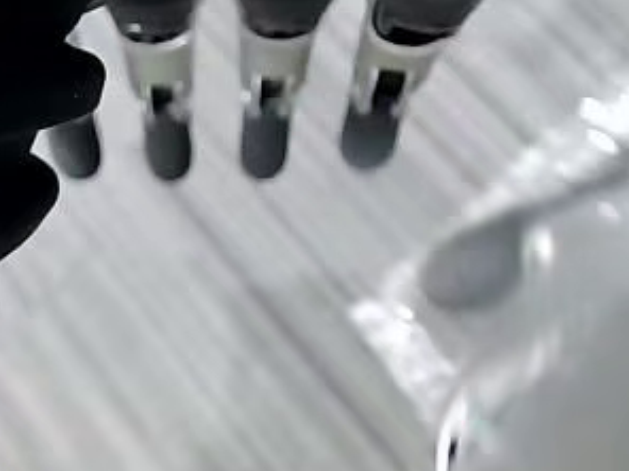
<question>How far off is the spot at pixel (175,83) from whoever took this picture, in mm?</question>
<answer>142</answer>
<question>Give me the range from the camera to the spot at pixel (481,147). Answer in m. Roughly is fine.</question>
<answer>0.58</answer>
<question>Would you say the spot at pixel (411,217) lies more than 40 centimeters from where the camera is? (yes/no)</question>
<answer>yes</answer>
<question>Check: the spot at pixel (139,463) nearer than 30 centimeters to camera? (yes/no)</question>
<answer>no</answer>
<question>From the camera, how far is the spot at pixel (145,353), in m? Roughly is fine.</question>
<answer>0.56</answer>
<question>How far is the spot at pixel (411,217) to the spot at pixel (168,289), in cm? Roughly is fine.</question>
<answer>22</answer>
